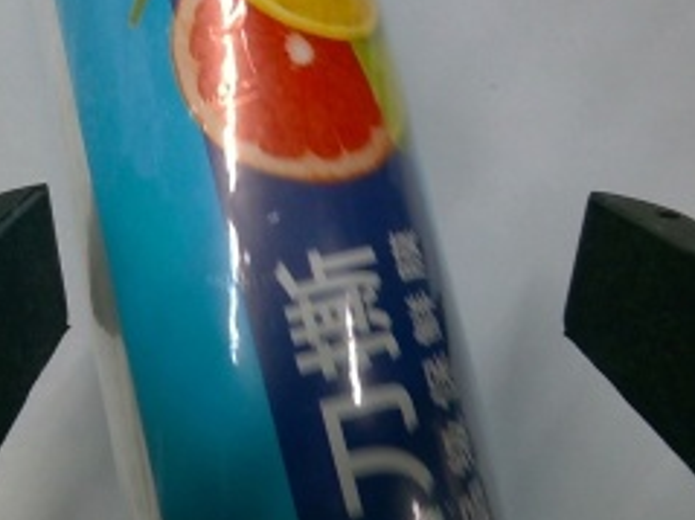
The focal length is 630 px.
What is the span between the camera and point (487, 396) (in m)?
0.140

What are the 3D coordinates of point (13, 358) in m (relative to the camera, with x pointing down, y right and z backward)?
(0.013, -0.044, -0.079)

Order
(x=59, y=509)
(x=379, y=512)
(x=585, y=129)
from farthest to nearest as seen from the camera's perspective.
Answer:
1. (x=585, y=129)
2. (x=59, y=509)
3. (x=379, y=512)

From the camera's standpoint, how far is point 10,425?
7.9cm

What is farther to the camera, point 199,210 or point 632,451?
point 632,451

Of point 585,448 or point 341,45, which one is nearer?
point 341,45

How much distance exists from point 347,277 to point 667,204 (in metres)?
0.100

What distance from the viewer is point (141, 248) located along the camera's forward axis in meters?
0.083

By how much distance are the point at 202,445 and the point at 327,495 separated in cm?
1.7

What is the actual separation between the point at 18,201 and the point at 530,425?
4.36 inches

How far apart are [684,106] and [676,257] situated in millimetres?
90

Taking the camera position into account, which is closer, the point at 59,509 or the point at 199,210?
the point at 199,210

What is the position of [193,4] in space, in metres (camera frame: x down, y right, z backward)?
(-0.035, -0.021, -0.084)

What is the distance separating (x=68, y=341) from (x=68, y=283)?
0.012 meters

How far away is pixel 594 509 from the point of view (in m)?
0.141

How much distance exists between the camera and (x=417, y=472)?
0.081 metres

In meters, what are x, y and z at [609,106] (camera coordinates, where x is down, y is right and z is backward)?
(-0.035, 0.059, -0.151)

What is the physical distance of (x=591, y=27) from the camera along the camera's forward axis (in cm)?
15.2

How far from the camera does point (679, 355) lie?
81 mm

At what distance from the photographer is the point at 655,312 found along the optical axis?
0.278 ft

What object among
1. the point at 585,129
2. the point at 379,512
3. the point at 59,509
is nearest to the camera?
the point at 379,512

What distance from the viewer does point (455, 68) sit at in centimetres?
14.6
